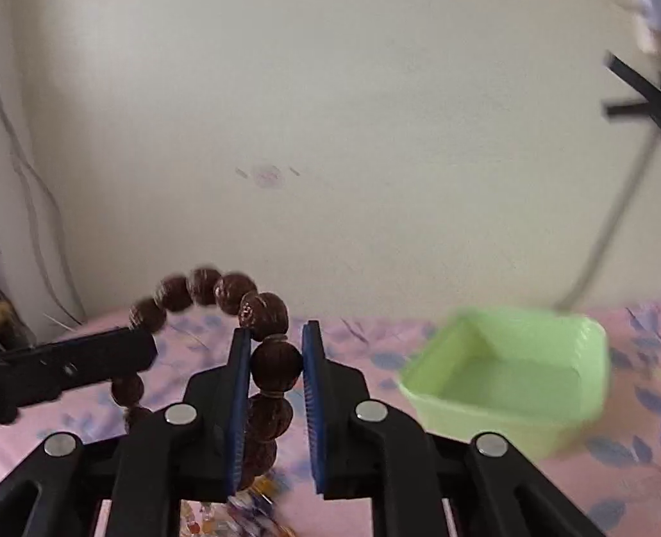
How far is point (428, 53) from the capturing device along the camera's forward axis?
357 millimetres

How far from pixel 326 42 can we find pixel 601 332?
1.347 ft

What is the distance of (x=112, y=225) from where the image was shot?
1.965 ft

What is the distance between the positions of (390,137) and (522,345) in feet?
0.858

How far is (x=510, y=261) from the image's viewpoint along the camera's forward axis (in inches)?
16.05

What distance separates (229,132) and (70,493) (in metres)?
0.474

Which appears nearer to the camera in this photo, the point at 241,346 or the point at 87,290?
the point at 241,346

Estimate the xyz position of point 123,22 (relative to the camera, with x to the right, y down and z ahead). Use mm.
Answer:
(-303, -374, 450)

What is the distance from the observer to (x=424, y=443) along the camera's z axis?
72 mm

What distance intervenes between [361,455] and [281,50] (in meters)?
0.444

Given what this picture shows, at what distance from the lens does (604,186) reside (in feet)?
1.113

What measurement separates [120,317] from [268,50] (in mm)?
502

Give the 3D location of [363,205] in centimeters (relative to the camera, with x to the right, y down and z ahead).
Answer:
(3.9, -7.1, 44.4)

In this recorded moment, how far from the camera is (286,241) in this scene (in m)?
0.497

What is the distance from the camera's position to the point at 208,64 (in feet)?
1.439

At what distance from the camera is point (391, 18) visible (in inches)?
13.92

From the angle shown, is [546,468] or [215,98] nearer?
[546,468]

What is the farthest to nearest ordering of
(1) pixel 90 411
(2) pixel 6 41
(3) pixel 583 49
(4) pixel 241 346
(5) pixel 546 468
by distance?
(2) pixel 6 41, (1) pixel 90 411, (3) pixel 583 49, (5) pixel 546 468, (4) pixel 241 346

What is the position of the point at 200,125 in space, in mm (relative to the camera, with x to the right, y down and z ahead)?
(-169, -189, 475)

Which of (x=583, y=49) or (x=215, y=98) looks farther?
(x=215, y=98)

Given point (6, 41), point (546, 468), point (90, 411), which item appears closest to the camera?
point (546, 468)

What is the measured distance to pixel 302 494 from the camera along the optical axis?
253 mm

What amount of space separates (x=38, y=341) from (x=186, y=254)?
1.429ft
